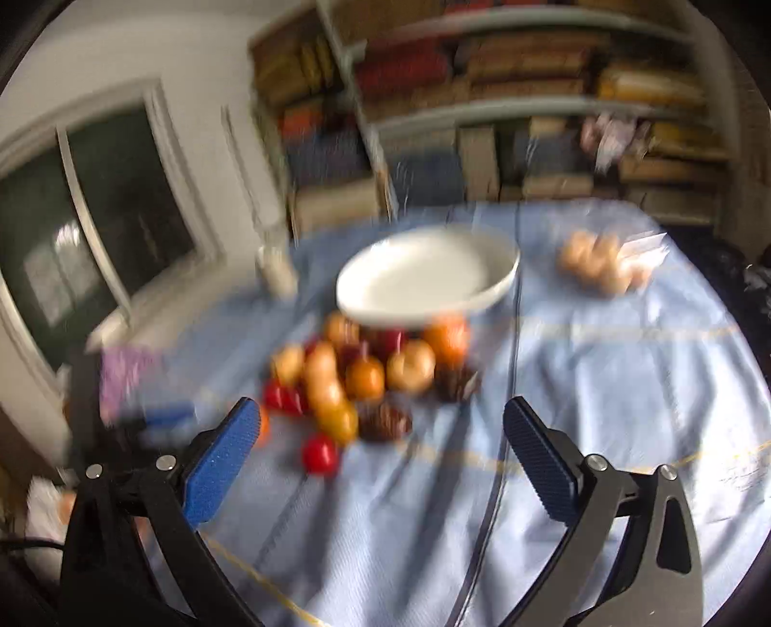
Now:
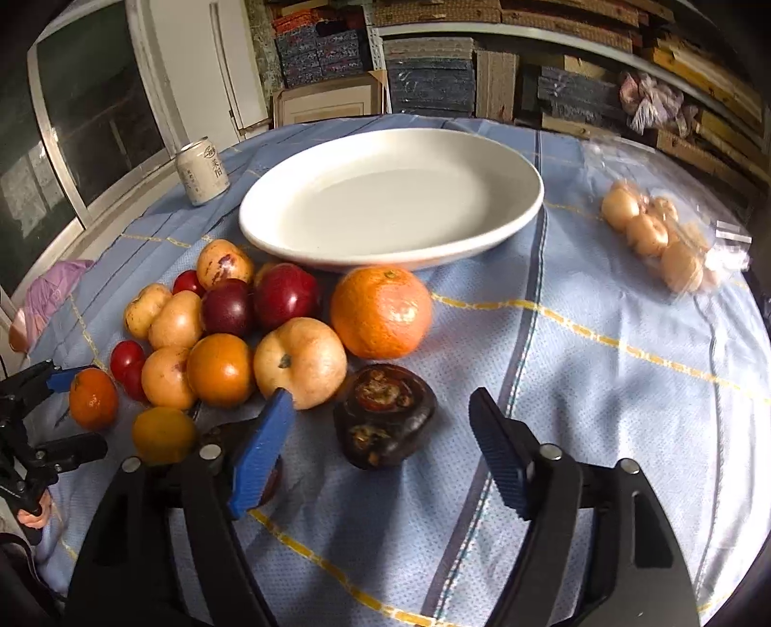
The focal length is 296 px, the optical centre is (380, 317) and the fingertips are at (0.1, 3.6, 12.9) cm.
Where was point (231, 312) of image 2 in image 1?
[361, 350]
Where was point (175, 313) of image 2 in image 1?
[324, 353]
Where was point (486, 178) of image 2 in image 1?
[484, 255]
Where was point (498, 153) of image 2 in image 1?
[490, 237]
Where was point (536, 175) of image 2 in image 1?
[515, 246]
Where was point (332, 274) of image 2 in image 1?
[409, 324]
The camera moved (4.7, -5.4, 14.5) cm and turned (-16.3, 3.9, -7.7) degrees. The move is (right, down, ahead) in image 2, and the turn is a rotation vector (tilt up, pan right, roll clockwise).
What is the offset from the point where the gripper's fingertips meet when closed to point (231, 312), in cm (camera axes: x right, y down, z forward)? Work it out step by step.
Same point in image 1: (361, 350)
Lens distortion: too large to triangulate
Estimated depth ~ 14.8 cm
Right of the camera ~ -8.2 cm
Down from the camera ~ -0.3 cm
From the fingertips = (right, down, depth) - fingertips = (-8.2, -0.3, 14.8) - (0.1, 3.6, 12.9) = (-8.3, -3.9, 1.9) cm
Between the fingers? no
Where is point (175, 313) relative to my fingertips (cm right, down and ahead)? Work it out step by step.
Same point in image 1: (324, 353)
Lens distortion: too large to triangulate
Estimated depth ~ 14.9 cm
Right of the camera ~ -12.6 cm
Down from the camera ~ -0.3 cm
From the fingertips = (right, down, depth) - fingertips = (-12.6, -0.3, 14.9) - (0.1, 3.6, 12.9) = (-12.7, -3.9, 2.0) cm
Between the fingers? no
